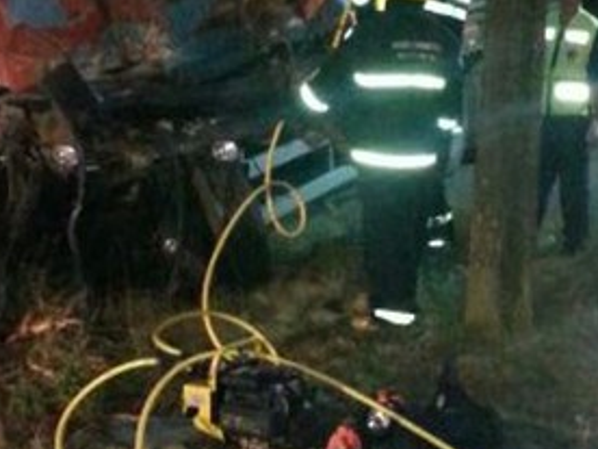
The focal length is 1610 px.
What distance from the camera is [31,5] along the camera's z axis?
6899 millimetres

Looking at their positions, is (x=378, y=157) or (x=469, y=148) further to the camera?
(x=469, y=148)

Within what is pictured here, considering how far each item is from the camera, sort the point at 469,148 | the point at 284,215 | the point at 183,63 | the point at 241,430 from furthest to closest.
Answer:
the point at 469,148 → the point at 284,215 → the point at 183,63 → the point at 241,430

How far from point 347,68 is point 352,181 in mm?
2308

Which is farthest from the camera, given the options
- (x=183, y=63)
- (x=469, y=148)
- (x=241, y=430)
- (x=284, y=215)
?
(x=469, y=148)

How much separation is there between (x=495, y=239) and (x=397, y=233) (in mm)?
532

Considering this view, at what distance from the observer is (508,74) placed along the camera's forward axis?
6.77 meters

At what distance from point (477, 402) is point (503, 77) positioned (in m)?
1.47

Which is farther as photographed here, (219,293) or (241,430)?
(219,293)

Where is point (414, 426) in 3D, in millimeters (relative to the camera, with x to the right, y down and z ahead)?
(389, 675, 5424)

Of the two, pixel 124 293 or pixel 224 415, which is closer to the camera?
pixel 224 415

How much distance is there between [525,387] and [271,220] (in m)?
1.89

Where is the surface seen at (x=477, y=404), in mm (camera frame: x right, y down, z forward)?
(647, 650, 5845)

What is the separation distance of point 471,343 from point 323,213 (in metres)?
2.50

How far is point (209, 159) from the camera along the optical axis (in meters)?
7.39

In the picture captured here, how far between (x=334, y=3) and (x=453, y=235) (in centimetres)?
202

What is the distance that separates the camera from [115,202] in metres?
7.36

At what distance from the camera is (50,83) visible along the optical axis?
6834mm

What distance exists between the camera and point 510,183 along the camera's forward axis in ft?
22.6

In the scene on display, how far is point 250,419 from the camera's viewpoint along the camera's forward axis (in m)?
5.61

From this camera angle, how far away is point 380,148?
7151 millimetres

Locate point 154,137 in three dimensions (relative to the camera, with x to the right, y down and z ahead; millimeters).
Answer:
(-643, -387, 7177)

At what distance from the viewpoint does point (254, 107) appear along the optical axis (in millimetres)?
7402
